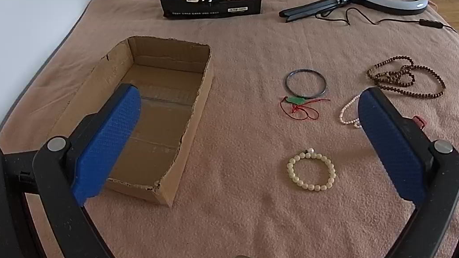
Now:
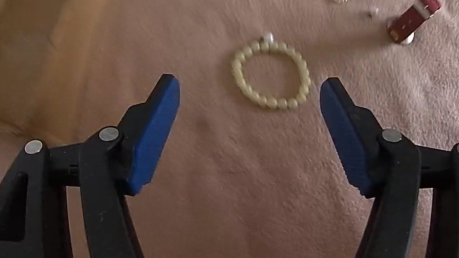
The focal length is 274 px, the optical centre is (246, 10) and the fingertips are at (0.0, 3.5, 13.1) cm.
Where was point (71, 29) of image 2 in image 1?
[187, 136]
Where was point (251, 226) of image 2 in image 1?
out of view
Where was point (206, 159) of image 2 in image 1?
[267, 218]
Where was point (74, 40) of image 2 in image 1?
[188, 142]
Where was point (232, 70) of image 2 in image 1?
[287, 168]
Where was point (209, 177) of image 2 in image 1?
[268, 228]
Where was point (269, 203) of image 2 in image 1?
[305, 245]
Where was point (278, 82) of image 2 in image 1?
[315, 175]
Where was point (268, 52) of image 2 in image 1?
[310, 158]
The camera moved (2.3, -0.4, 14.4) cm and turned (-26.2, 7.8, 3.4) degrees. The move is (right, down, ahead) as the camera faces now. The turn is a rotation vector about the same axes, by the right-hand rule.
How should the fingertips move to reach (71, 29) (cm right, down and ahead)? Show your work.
In image 1: (187, 136)
Lens distortion: too large to triangulate
Estimated depth ≈ 16.9 cm
Right of the camera ≈ -12.8 cm
Down from the camera ≈ 1.4 cm
Offset = (right, down, depth) − fingertips = (-12.8, 1.4, 16.9) − (0.0, 3.5, 13.1) = (-12.8, -2.1, 3.8) cm
Would the fingertips close on that exact spot? no
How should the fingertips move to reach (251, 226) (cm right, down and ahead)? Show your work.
In image 1: out of view, so can't triangulate
Estimated depth ≈ 14.1 cm
Right of the camera ≈ 0.3 cm
Down from the camera ≈ 14.5 cm
Offset = (right, down, depth) − fingertips = (0.3, 14.5, 14.1) − (0.0, 3.5, 13.1) = (0.3, 11.0, 1.0) cm
Would the fingertips close on that exact spot? no
